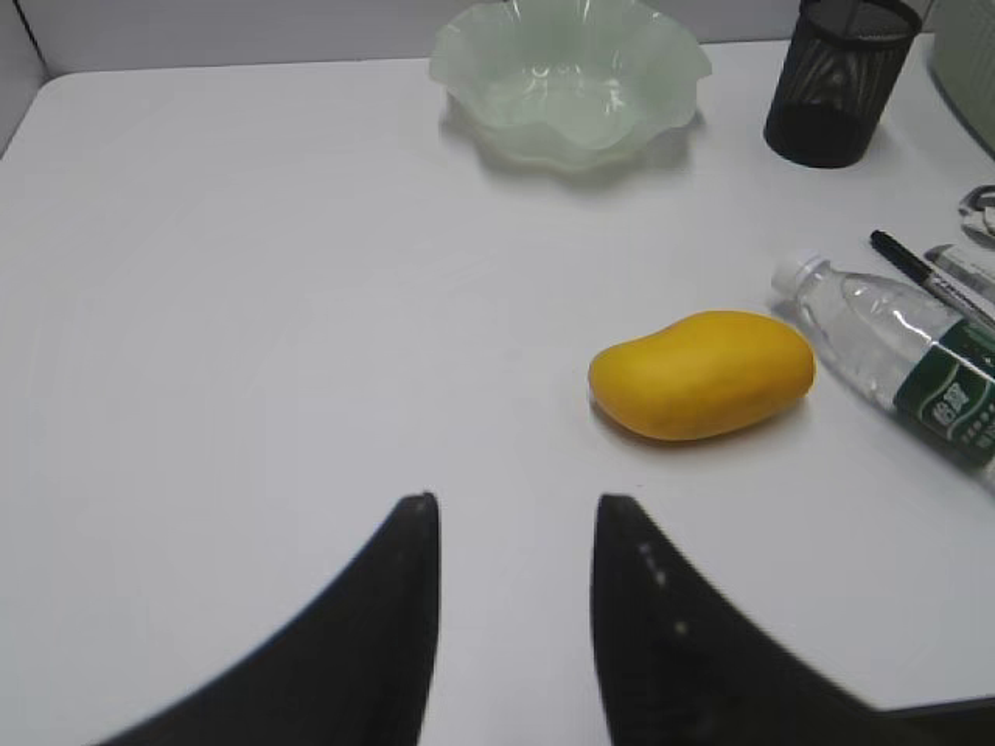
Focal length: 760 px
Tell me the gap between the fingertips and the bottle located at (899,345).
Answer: The bottle located at (899,345) is 36.2 cm away.
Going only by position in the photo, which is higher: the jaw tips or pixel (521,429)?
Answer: In the photo, pixel (521,429) appears higher than the jaw tips.
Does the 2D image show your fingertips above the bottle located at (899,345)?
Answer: No.
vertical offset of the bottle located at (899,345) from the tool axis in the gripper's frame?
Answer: Move 7.5 cm down.
